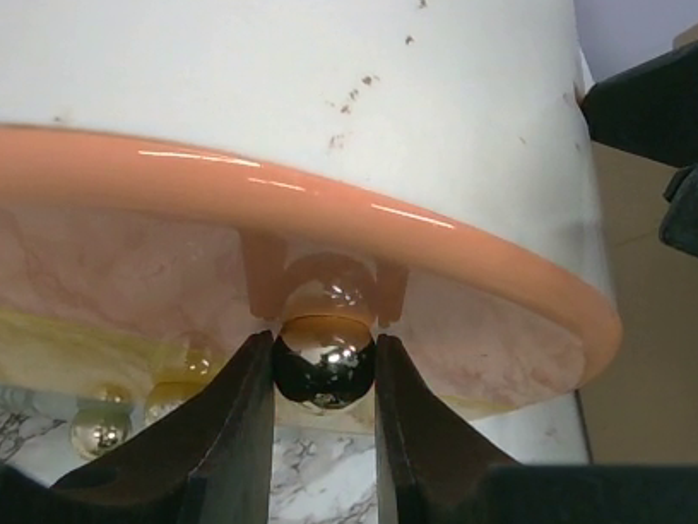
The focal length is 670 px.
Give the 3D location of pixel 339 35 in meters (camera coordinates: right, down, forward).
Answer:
(-0.002, -0.039, 0.115)

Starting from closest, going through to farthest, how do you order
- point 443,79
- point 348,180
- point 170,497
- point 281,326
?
1. point 170,497
2. point 348,180
3. point 443,79
4. point 281,326

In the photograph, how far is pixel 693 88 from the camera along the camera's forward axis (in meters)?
0.168

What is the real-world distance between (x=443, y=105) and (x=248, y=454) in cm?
6.9

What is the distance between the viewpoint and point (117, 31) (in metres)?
0.100

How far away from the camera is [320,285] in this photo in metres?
0.130

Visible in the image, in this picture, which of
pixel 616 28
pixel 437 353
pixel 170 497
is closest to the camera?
pixel 170 497

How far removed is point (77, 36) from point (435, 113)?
60 millimetres

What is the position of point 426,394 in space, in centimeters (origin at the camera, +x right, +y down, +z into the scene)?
(1.2, 2.1, 10.7)

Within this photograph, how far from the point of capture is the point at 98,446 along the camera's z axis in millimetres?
248

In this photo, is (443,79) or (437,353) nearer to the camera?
(443,79)

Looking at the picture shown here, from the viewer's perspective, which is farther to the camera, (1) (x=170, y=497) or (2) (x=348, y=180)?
(2) (x=348, y=180)

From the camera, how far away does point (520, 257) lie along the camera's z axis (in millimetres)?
120

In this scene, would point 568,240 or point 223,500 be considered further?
point 568,240

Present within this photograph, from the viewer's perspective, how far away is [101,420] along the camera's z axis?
0.248 m

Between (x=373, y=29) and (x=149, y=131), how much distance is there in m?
0.047

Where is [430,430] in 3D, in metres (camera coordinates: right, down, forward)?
(0.011, 0.023, 0.092)

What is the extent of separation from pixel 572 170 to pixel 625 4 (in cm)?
64.3

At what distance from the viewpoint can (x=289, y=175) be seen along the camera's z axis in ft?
0.322

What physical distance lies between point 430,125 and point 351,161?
0.067 ft

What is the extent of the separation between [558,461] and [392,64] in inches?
17.61

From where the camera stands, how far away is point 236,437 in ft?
0.303

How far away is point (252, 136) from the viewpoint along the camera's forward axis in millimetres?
99
